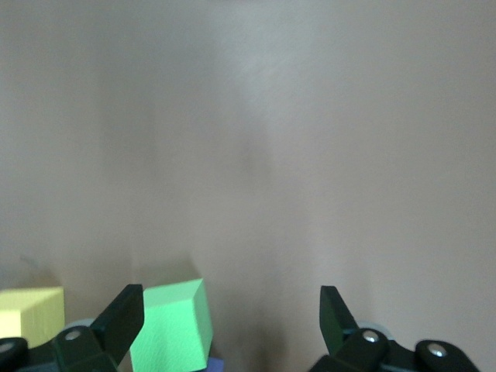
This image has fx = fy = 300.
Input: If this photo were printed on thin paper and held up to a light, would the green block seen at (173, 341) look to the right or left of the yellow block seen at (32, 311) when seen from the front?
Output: right
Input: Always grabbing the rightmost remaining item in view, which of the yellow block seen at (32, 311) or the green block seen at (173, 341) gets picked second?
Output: the yellow block
